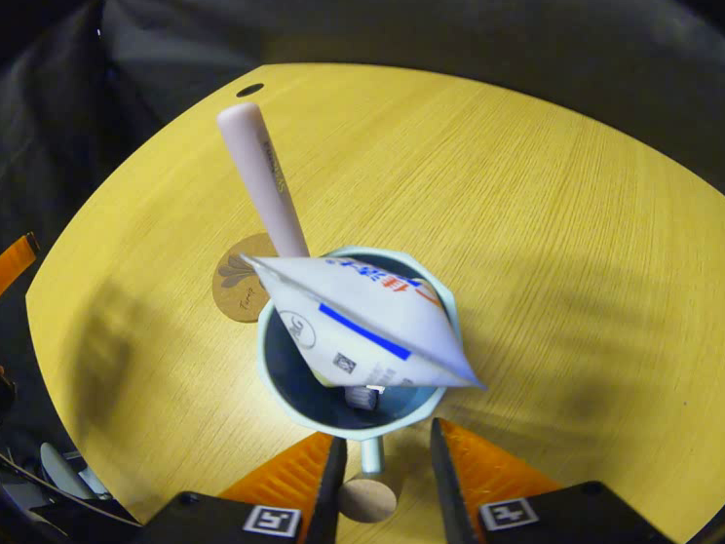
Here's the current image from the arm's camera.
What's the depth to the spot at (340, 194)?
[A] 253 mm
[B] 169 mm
A
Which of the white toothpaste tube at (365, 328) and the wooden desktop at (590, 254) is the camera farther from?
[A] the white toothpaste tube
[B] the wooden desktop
B
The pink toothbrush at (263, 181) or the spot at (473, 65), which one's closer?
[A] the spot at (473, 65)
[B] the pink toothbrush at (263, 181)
B
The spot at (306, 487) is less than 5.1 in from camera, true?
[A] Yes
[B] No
A
